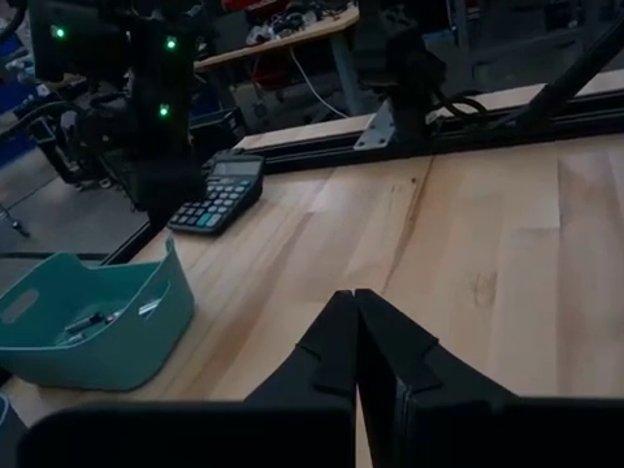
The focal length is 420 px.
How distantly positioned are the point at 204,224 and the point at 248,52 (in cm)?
227.4

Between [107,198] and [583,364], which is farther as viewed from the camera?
[107,198]

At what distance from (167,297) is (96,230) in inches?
120.28

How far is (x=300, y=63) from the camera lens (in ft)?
9.296

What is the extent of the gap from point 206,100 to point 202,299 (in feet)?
9.682

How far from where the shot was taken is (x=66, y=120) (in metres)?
0.357

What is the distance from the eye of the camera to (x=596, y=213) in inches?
14.38

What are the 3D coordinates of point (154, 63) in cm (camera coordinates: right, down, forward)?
(-13.5, -14.6, 35.8)

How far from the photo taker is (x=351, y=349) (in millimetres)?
72

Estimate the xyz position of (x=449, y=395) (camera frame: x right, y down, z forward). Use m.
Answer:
(0.019, 0.022, 0.057)

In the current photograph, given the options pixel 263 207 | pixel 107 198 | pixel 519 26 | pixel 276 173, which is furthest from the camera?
pixel 107 198

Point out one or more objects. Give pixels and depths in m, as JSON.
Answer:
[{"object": "black calculator", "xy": [219, 199], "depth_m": 0.604}]

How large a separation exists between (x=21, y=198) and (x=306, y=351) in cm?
521.3

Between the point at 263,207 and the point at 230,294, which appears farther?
the point at 263,207

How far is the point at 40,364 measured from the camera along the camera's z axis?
37.5 cm

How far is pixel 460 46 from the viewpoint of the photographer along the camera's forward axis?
2.907 metres

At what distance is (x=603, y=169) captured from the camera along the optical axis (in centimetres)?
41.2

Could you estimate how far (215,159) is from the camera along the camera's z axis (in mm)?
694
